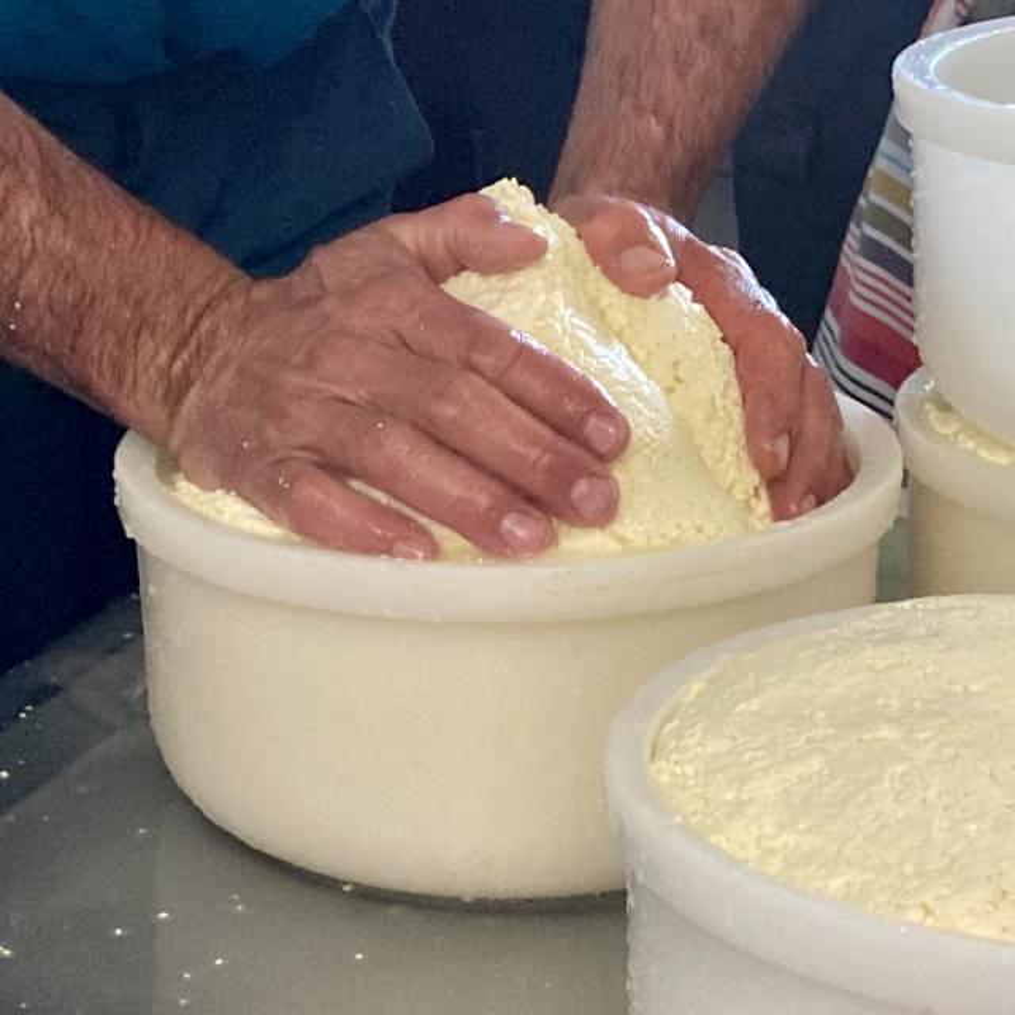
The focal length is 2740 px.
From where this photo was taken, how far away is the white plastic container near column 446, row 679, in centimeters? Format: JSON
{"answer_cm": 105.2}
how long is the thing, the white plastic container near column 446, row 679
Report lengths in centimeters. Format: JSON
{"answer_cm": 28.5}
